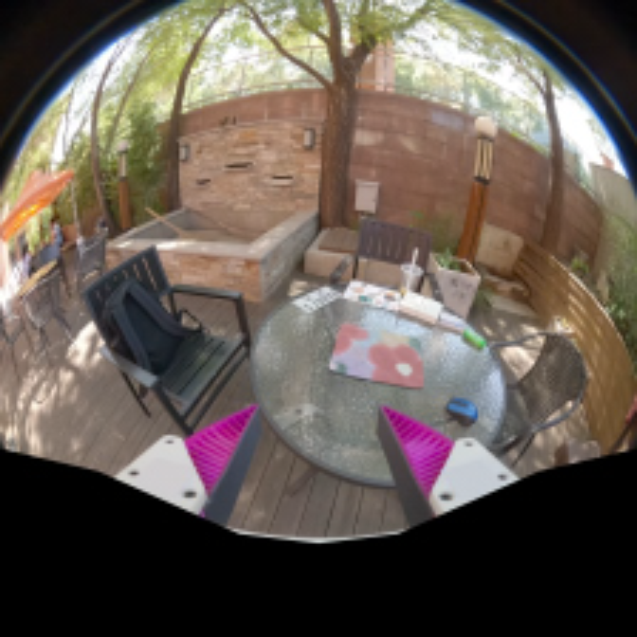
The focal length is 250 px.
Depth ordering question: the pink patterned mat at (373,348) in front of the stone counter at (228,251) relative to the camera? Reply YES or NO.
YES.

I need the actual distance from the black chair at (163,328) to the pink patterned mat at (373,348), not the on-screen one. Roughly is fine.
The real-world distance between the black chair at (163,328) and the pink patterned mat at (373,348) is approximately 90 centimetres.

What's the depth of the black chair at (163,328) in this frame? Roughly is fine.
Measured from the camera, the black chair at (163,328) is 96 centimetres away.

Determine whether the point at (265,157) is positioned at a distance of less than 400 centimetres from the camera. Reply YES or NO.
YES.

Tell me the distance from the viewpoint to the point at (391,274). Roughly is fine.
The camera sees the point at (391,274) at a depth of 248 centimetres.

